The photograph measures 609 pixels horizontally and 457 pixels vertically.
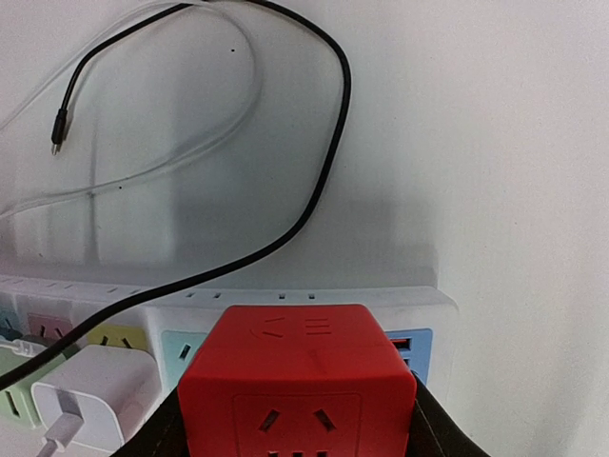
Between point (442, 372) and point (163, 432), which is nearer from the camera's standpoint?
point (163, 432)

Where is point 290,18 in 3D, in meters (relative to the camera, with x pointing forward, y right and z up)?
(0.149, -0.004, 0.111)

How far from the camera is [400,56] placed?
151 millimetres

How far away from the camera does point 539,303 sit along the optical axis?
0.527 ft

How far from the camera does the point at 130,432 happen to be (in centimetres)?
9.6

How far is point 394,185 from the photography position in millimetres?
155

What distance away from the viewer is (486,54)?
15.1 centimetres

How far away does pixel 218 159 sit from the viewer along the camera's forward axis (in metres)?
0.153

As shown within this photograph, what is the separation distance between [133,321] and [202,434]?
7.4 cm

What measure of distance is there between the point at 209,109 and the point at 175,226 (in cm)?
6.1

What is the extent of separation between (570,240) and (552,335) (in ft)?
0.208

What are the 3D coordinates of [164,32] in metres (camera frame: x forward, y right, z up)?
(0.148, -0.074, 0.108)

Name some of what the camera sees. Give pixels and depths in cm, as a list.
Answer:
- red plug (296, 382): 7.2 cm
- white charger (96, 394): 9.2 cm

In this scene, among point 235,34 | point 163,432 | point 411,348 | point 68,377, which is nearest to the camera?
point 163,432

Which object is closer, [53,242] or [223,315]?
[223,315]

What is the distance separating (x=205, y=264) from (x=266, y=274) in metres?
0.031

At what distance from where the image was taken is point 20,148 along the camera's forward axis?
151 millimetres

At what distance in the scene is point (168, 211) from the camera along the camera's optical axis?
0.155 meters
